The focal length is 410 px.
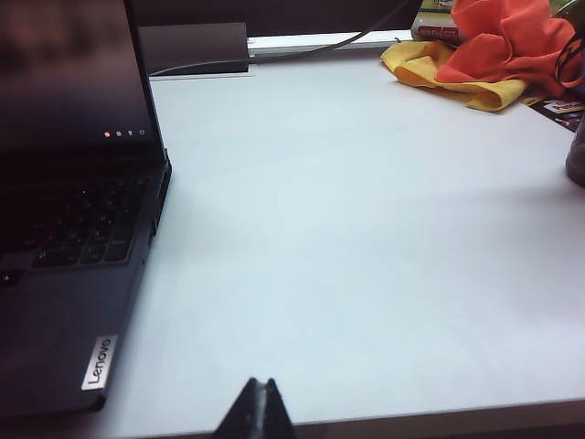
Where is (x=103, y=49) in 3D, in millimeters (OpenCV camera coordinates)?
(-153, -133, 329)

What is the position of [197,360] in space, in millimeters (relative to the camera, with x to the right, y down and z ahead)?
(-56, 80, 235)

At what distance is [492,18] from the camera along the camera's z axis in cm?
51.5

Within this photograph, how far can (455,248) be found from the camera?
0.302m

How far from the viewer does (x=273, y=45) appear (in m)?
0.712

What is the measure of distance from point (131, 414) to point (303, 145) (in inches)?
11.99

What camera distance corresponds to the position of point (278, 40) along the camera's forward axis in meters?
0.728

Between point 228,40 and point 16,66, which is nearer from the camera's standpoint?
point 16,66

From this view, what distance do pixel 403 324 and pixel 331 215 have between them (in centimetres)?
11.7

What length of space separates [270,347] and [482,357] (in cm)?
11.8

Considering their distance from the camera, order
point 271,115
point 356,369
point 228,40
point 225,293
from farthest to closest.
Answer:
1. point 228,40
2. point 271,115
3. point 225,293
4. point 356,369

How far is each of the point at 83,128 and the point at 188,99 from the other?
23.0 cm

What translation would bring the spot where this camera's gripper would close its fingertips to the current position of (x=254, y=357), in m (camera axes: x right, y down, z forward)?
(-0.016, 0.042, 0.140)

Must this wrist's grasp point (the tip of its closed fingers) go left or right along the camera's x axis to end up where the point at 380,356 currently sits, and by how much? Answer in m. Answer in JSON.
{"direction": "right", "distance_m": 0.055}

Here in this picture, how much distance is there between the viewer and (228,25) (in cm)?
68.6

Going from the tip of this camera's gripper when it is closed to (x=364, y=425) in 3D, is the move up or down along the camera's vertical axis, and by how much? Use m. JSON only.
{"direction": "down", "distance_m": 0.065}

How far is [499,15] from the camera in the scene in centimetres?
51.0

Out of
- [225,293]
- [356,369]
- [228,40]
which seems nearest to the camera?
[356,369]

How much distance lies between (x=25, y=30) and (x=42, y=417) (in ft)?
0.916

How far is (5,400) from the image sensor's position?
20.0 centimetres

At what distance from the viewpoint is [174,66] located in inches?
27.05

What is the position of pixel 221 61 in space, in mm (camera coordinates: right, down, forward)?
(-125, -258, 687)

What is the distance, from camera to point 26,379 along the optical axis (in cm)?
20.9

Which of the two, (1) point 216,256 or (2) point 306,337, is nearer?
(2) point 306,337

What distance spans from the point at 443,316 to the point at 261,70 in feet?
1.693

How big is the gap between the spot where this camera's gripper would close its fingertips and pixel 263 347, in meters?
0.150
